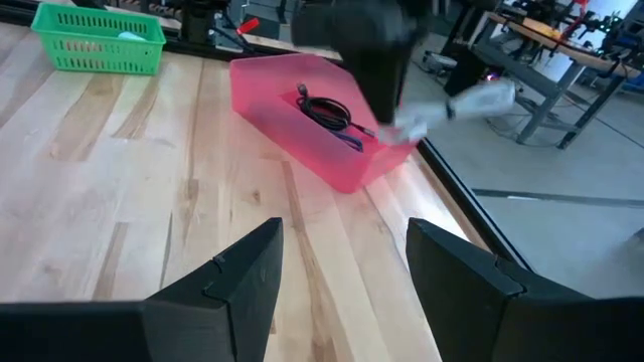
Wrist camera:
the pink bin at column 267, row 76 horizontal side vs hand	Left
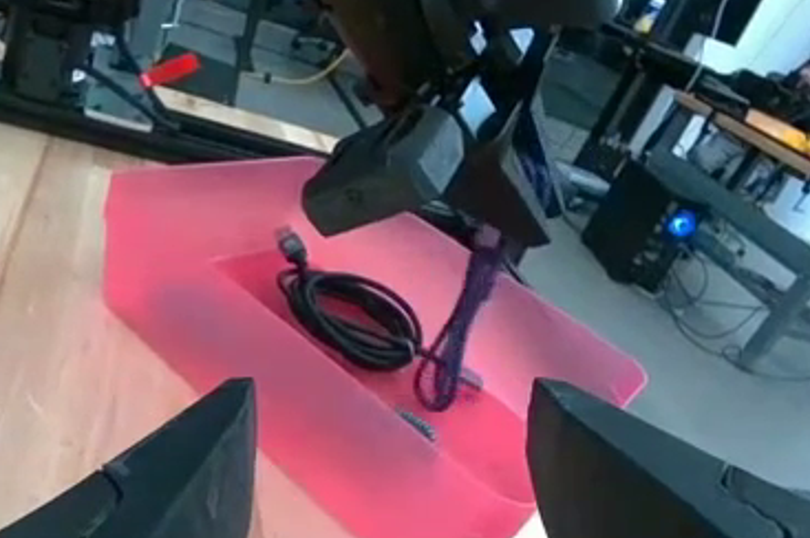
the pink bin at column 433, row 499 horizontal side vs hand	Right
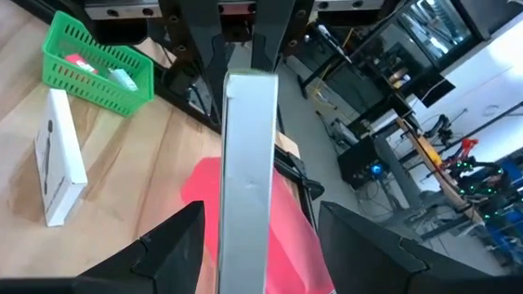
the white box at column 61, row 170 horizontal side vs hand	Left
